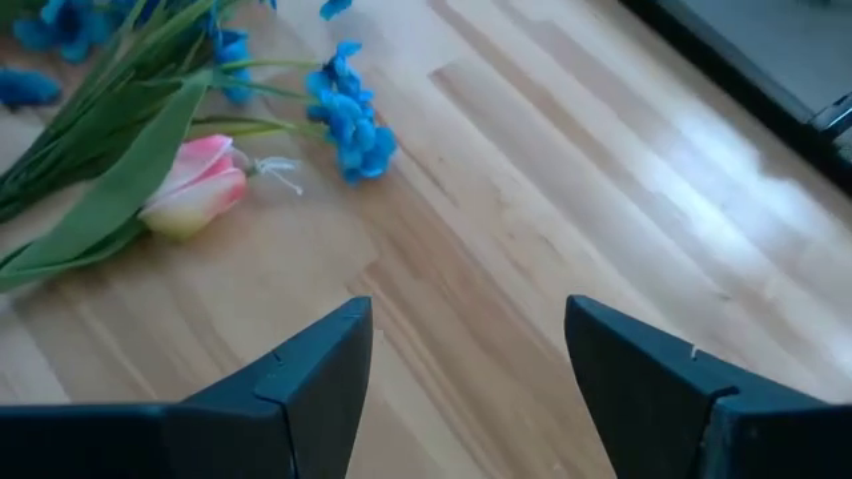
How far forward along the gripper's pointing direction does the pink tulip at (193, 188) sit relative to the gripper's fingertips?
The pink tulip at (193, 188) is 0.074 m ahead.
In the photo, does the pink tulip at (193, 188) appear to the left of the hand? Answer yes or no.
yes
